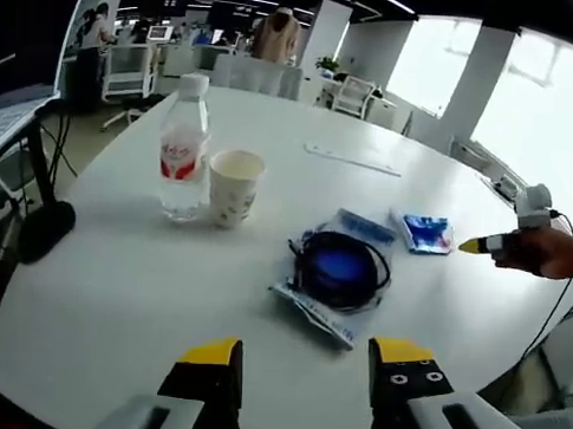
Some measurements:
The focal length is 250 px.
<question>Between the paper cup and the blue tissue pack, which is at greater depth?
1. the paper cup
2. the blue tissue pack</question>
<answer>2</answer>
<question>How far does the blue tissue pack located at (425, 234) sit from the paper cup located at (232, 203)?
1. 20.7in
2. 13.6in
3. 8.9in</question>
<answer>2</answer>
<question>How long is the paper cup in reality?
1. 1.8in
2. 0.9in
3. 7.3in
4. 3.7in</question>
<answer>4</answer>
